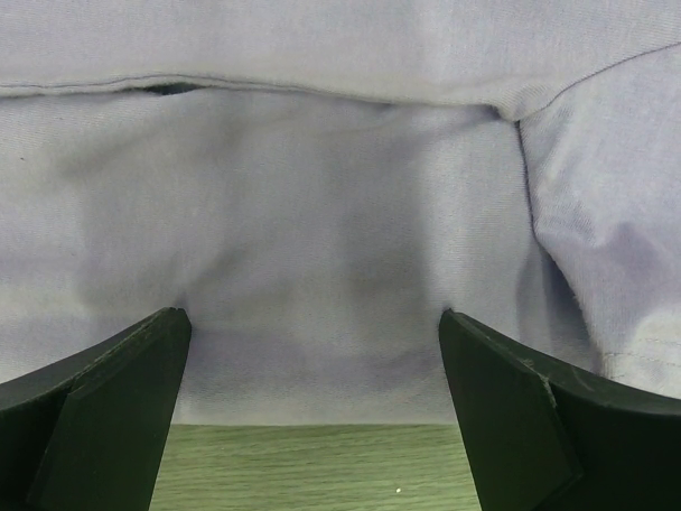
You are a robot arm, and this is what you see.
1. Should the TCP slide left or right to align with the sleeve located at (603, 148)?
Options: left | right
right
2. how far is the sleeve located at (603, 148) in front of gripper along the direction its pointing
Options: 0.8 inches | 2.0 inches | 1.3 inches
1.3 inches
